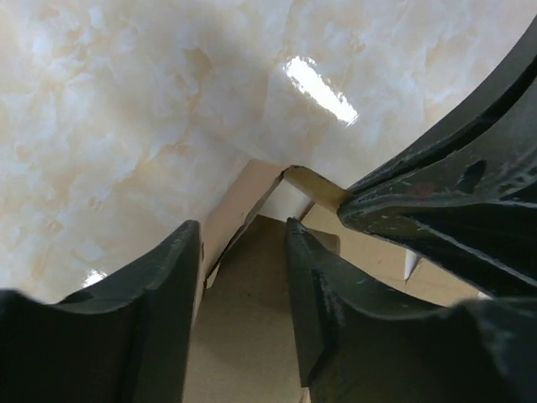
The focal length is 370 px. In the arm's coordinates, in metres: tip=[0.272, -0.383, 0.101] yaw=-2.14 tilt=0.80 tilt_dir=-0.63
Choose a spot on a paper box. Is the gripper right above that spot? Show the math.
Paper box: at (250, 328)
Spot straight below the gripper: (242, 224)
Gap right in the picture ≈ 0.002 m
Gap up in the picture ≈ -0.036 m
Picture right, in the arm's axes = (cos(yaw), sin(yaw)) = (cos(-2.14), sin(-2.14)) = (-0.539, -0.842)
Picture up, in the arm's axes = (-sin(yaw), cos(yaw)) = (0.842, -0.539)
Move = gap right × picture right + gap up × picture up = 0.002 × (-0.539, -0.842) + (-0.036) × (0.842, -0.539) = (-0.031, 0.018) m
Goal = tip + move = (0.272, -0.383) + (-0.031, 0.018) = (0.241, -0.365) m
Distance to move = √((-0.031)² + 0.018²) = 0.036 m
Lined up (within 0.02 m)? 0.036 ≥ 0.02, so no
